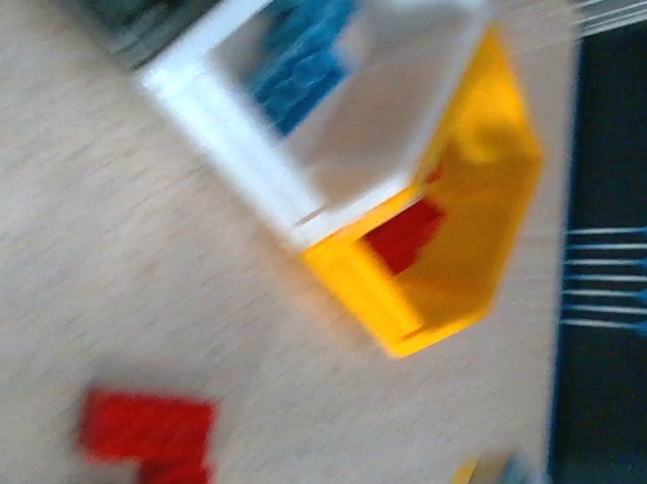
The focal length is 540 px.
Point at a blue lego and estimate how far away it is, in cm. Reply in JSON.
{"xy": [303, 70], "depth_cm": 27.1}
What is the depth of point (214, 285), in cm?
29.3
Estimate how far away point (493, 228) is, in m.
0.376
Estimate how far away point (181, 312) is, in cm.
28.0
